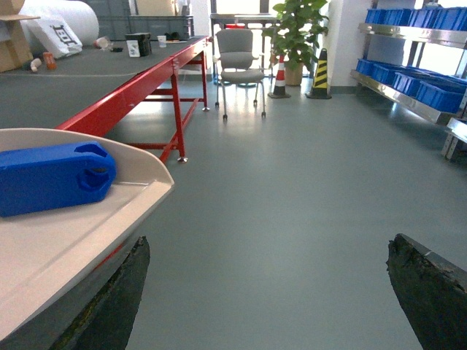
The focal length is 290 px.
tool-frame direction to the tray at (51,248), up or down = down
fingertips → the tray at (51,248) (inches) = 7.6
